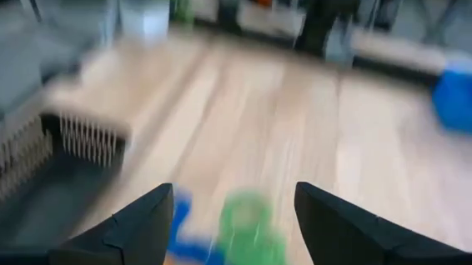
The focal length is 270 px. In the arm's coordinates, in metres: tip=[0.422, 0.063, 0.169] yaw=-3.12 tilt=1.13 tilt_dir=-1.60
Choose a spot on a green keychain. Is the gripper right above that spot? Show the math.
Green keychain: at (248, 229)
Going straight down, the gripper lands: below the picture
Error right in the picture: about 0.047 m
Error up in the picture: about 0.067 m
Picture right, in the arm's axes = (cos(yaw), sin(yaw)) = (cos(-3.12), sin(-3.12)) = (-1.000, -0.022)
Picture up, in the arm's axes = (-sin(yaw), cos(yaw)) = (0.022, -1.000)
Move = error right * picture right + error up * picture up = 0.047 * (-1.000, -0.022) + 0.067 * (0.022, -1.000) = (-0.046, -0.068) m
Target = tip + move = (0.422, 0.063) + (-0.046, -0.068) = (0.376, -0.005) m
Length of the move = sqrt((-0.046)^2 + (-0.068)^2) = 0.082 m
Lined up (within 0.02 m)? 0.082 >= 0.02, so no
